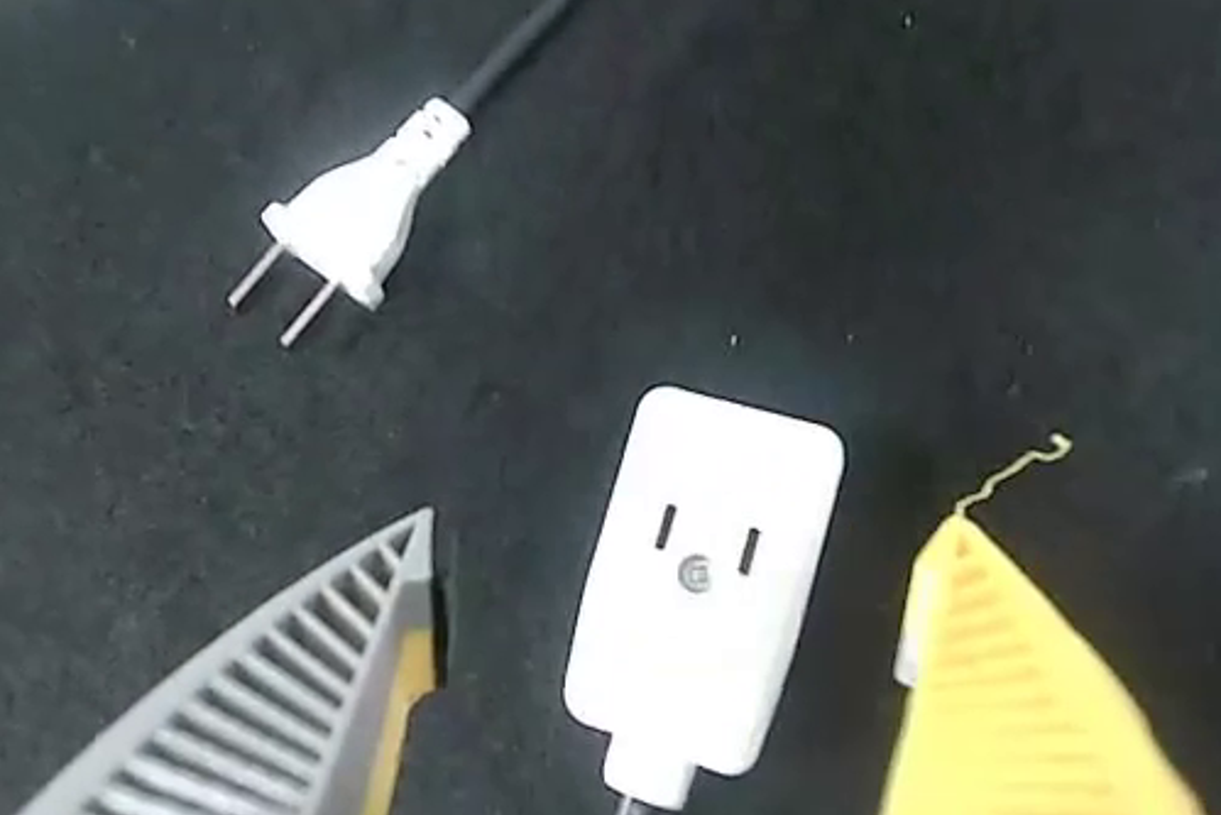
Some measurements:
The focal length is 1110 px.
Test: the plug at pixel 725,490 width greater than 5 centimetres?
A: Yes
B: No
B
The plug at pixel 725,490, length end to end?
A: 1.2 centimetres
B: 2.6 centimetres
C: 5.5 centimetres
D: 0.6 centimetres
C
